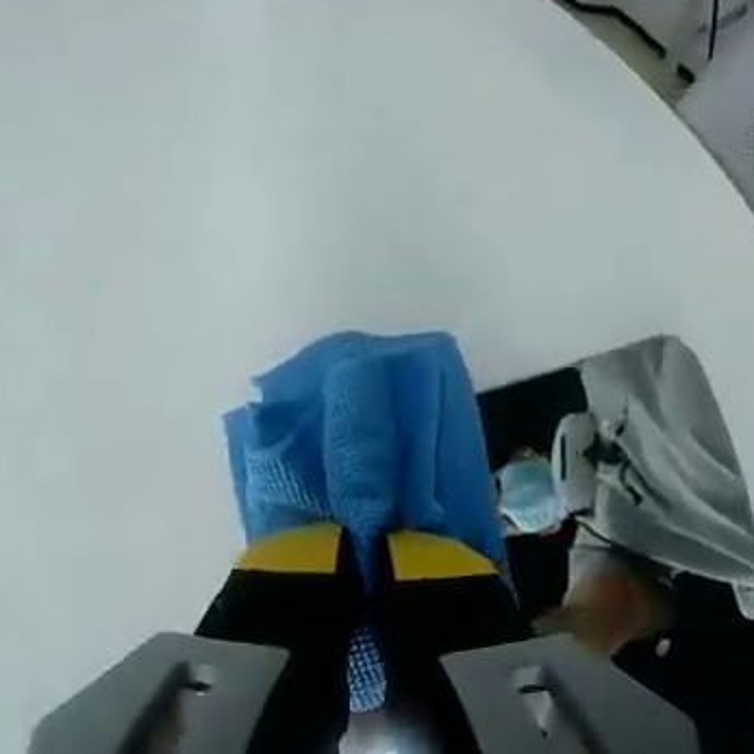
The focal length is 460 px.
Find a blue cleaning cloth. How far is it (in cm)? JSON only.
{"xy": [359, 437], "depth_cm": 11.7}
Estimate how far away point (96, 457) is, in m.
0.149
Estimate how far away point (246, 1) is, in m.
0.298
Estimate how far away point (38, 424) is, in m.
0.155
